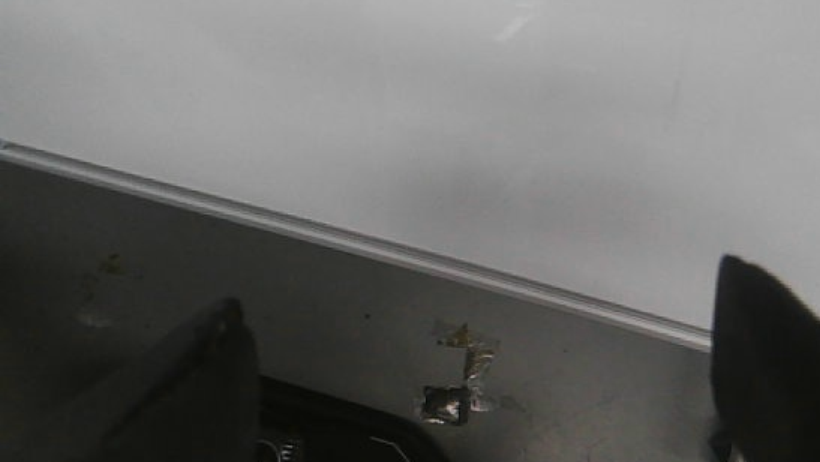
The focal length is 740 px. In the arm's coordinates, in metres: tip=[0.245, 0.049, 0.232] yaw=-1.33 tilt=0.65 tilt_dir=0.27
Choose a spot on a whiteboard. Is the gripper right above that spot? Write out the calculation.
Whiteboard: pixel (585, 48)
Going straight down, the gripper lands at: (508, 362)
Gap right in the picture: about 0.037 m
Gap up in the picture: about 0.117 m
Picture right, in the arm's axes = (cos(yaw), sin(yaw)) = (cos(-1.33), sin(-1.33)) = (0.238, -0.971)
Picture up, in the arm's axes = (-sin(yaw), cos(yaw)) = (0.971, 0.238)
Move = gap right * picture right + gap up * picture up = 0.037 * (0.238, -0.971) + 0.117 * (0.971, 0.238) = (0.122, -0.008) m
Target = tip + move = (0.245, 0.049) + (0.122, -0.008) = (0.367, 0.041) m
Length of the move = sqrt(0.122^2 + (-0.008)^2) = 0.122 m
Lined up (within 0.02 m)? 0.122 >= 0.02, so no
